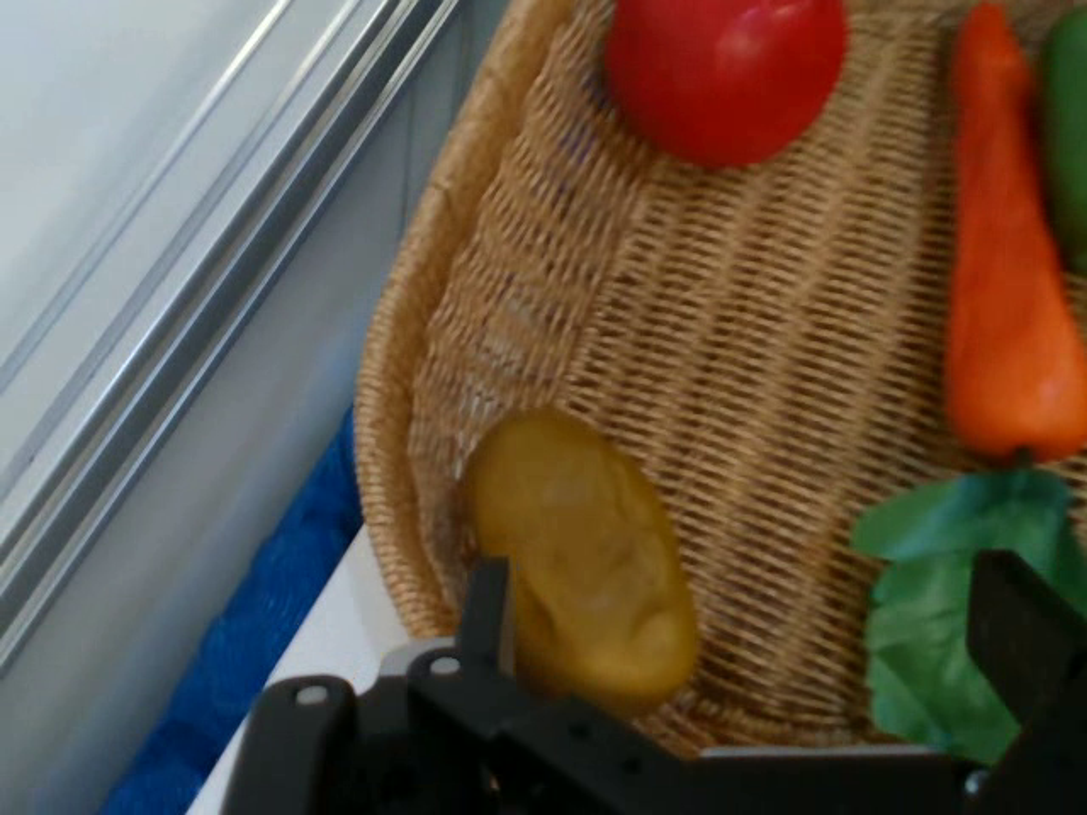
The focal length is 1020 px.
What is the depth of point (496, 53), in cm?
32.7
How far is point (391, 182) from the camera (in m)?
0.626
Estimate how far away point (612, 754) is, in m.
0.105
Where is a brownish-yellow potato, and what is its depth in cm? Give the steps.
Position in the image: (561, 505)
Edge pixels: (535, 412), (632, 714)
Apparent size = √((632 - 535)² + (714 - 412)²) = 317 px
Physical size ≈ 8.8 cm
Depth = focal length × physical size / apparent size = 1020 × 8.8 / 317 = 28.3 cm
